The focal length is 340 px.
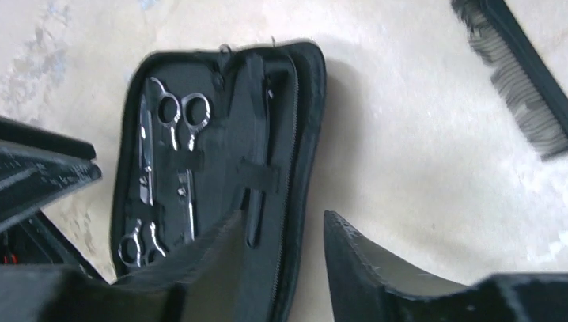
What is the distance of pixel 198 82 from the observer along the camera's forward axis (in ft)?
0.876

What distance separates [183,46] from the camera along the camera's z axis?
0.282 metres

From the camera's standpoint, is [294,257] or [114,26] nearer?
[294,257]

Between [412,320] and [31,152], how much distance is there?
240 mm

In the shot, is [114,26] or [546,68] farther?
[114,26]

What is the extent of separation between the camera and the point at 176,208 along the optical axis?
0.902 ft

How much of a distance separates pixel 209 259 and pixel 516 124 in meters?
0.174

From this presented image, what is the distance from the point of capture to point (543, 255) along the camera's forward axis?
17.4 centimetres

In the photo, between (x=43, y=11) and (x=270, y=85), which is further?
(x=43, y=11)

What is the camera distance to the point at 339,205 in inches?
8.76

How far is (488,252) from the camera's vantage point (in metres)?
0.185

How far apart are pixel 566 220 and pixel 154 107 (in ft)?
0.923

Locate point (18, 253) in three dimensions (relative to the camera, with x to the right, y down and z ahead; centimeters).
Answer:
(-28.6, 10.0, 36.8)

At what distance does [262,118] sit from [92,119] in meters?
0.212

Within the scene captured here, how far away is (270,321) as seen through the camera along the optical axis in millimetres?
197

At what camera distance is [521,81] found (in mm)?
178

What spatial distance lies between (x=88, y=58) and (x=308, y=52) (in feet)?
0.823

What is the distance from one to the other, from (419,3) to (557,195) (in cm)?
12.8

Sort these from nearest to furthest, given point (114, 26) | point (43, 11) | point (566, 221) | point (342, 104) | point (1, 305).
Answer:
point (1, 305) → point (566, 221) → point (342, 104) → point (114, 26) → point (43, 11)

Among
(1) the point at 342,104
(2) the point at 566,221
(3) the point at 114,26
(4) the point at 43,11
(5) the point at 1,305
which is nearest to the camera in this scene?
(5) the point at 1,305

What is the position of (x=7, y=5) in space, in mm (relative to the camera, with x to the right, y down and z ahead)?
(-324, -183, 402)

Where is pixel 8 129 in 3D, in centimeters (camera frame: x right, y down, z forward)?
(-19.2, -2.2, 23.8)

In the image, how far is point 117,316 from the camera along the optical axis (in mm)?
39
